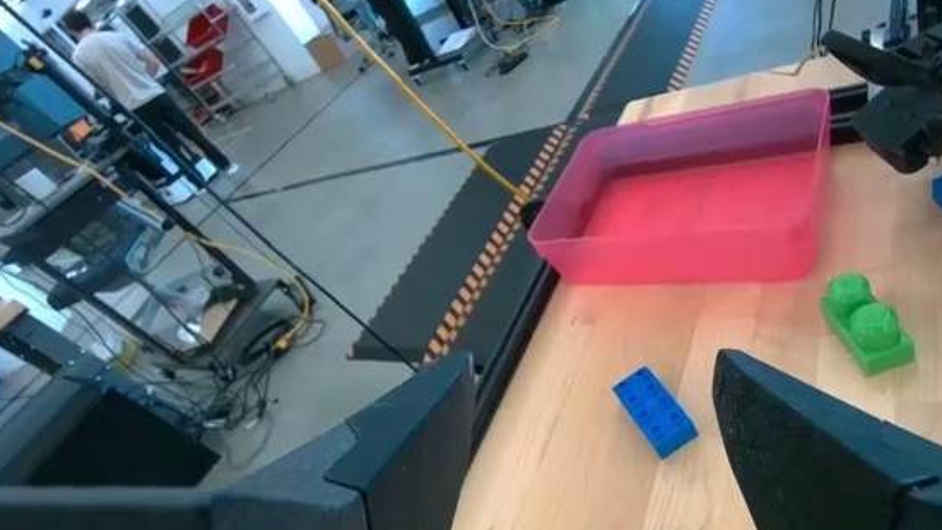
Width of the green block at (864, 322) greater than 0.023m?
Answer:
yes
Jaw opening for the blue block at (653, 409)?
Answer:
approx. 0.031m
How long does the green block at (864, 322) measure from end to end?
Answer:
approx. 0.068m
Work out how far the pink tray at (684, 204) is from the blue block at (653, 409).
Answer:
approx. 0.248m
